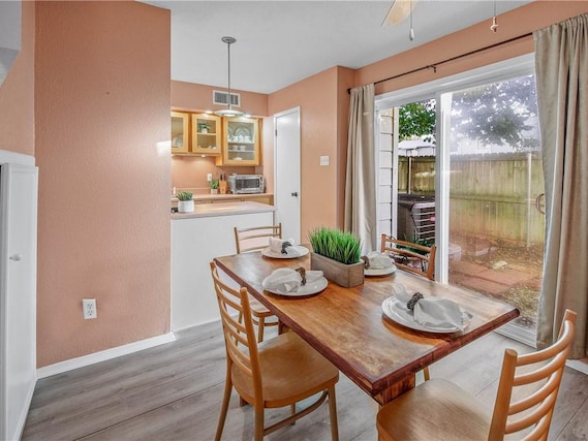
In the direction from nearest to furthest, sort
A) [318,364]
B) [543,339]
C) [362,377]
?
[362,377] → [318,364] → [543,339]

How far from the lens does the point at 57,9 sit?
7.22ft

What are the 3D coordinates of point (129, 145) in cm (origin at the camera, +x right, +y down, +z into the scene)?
(-116, -53, 250)

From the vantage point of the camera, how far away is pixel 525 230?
265 centimetres

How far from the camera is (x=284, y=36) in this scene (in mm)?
3065

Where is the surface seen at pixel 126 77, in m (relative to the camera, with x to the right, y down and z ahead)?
(-1.16, -0.99, 2.45)

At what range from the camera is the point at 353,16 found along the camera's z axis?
2671mm

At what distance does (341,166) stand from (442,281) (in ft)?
5.31

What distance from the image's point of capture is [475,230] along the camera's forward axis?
3.00 meters

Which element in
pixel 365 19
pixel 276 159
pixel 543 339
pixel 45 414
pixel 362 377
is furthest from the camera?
pixel 276 159

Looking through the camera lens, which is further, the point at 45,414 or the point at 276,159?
the point at 276,159

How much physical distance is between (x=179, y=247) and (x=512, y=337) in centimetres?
276

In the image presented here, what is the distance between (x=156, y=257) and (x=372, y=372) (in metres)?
2.16

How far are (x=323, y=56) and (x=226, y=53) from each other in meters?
0.98

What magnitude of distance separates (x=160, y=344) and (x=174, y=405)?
0.80 m

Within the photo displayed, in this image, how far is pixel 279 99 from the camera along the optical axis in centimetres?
496

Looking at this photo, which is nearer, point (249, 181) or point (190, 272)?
point (190, 272)

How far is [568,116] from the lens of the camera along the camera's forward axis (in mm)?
2094

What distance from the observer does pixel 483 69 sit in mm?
2669

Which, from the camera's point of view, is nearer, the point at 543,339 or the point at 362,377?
the point at 362,377

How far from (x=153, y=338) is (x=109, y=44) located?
6.91 ft

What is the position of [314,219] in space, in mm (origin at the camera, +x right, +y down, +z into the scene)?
(260, -14, 4286)

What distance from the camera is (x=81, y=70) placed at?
2.29m
